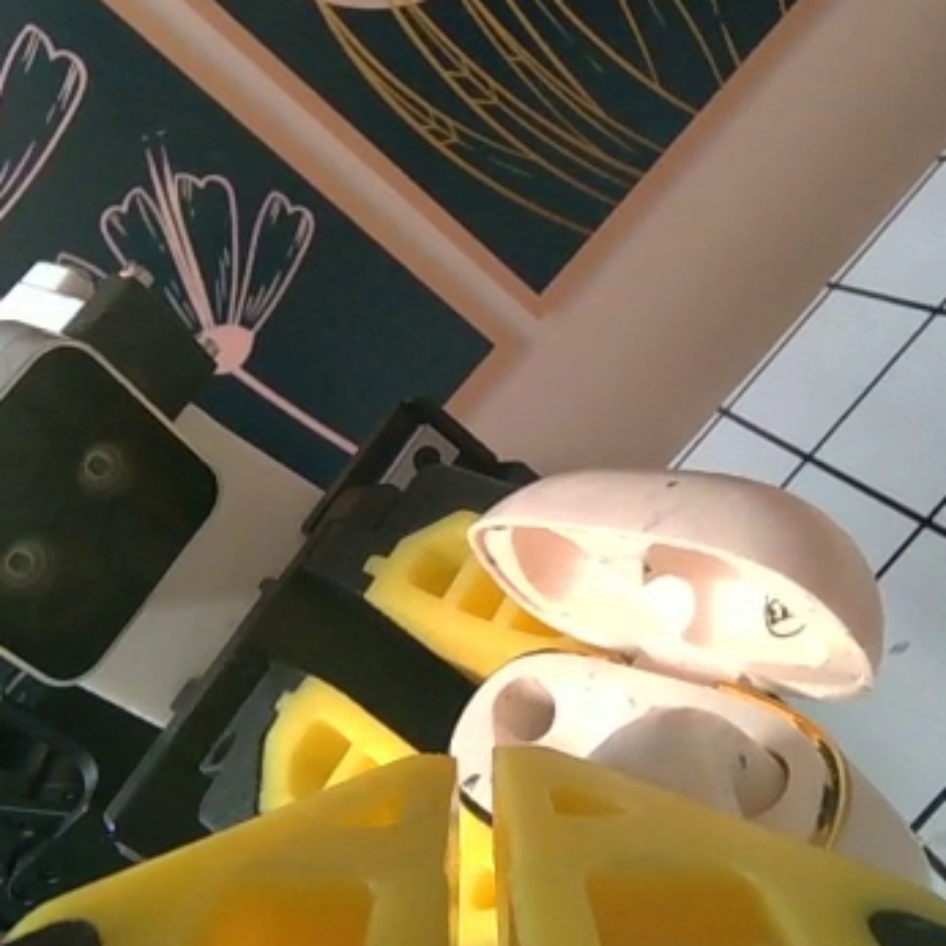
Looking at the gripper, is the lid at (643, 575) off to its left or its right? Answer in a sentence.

Relative to my fingers, the lid at (643, 575) is on my right.

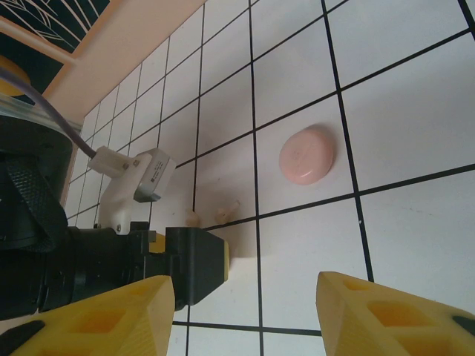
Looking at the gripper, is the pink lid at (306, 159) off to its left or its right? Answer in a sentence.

Relative to my fingers, the pink lid at (306, 159) is on my right.

